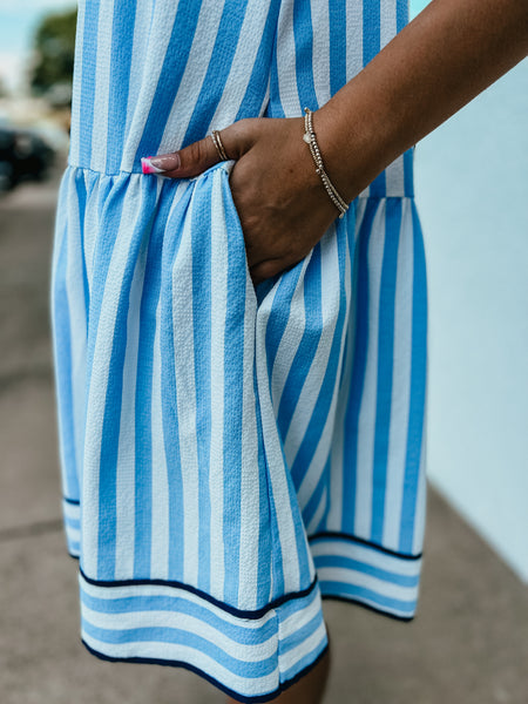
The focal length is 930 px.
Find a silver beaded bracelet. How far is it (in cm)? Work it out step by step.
Pixel: (319, 163)
Edges: (304, 108), (342, 216)
Apparent size = √((342 − 304)² + (216 − 108)²) = 114 px
Real size ≈ 6.0 cm
Depth = focal length × real size ÷ apparent size = 930 × 6.0 ÷ 114 = 48.9 cm
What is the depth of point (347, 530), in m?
0.643
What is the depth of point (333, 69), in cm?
52.4
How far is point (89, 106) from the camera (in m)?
0.518
